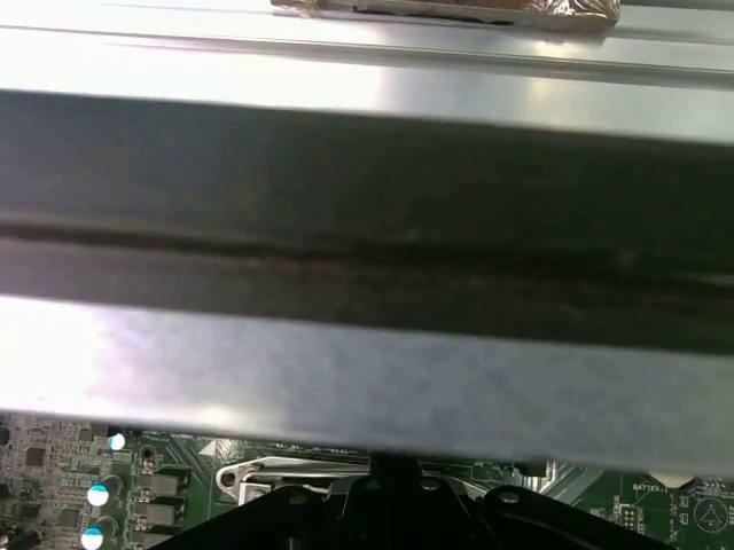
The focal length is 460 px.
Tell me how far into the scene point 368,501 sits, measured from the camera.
Roughly 4.2 in from the viewpoint.
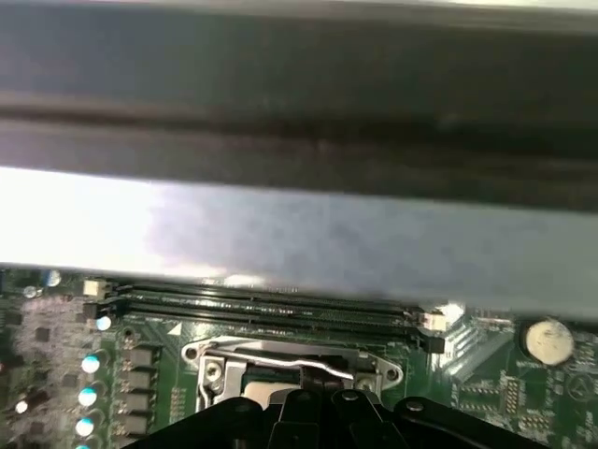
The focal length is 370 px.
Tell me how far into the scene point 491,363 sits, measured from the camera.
Roughly 6.7 in from the viewpoint.
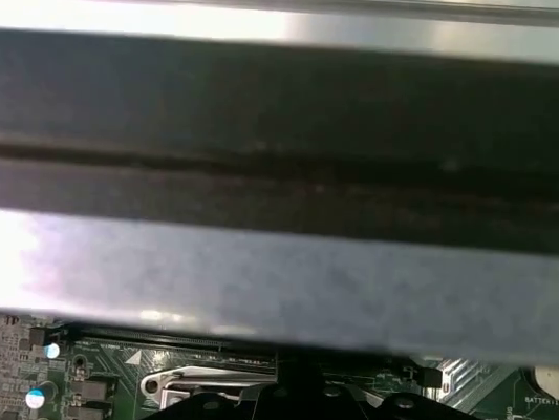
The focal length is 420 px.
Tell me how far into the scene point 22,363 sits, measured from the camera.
Roughly 6.9 in from the viewpoint.
